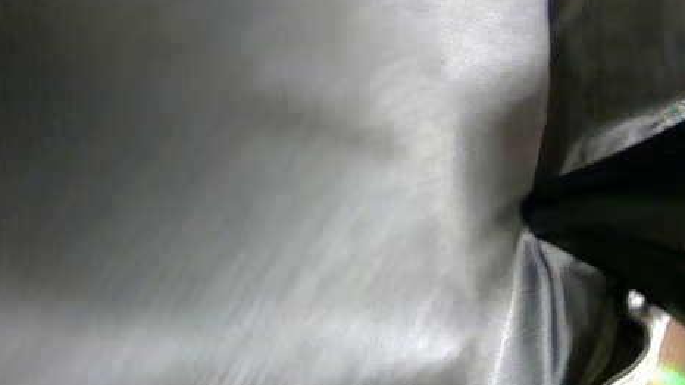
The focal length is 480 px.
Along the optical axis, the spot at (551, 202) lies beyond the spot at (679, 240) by 0.039 meters.
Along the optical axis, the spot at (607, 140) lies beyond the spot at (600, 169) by 0.041 meters.
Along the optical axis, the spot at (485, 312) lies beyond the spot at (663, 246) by 0.035 meters.
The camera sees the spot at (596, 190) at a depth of 0.135 meters.
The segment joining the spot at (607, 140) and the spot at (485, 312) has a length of 0.086 meters.
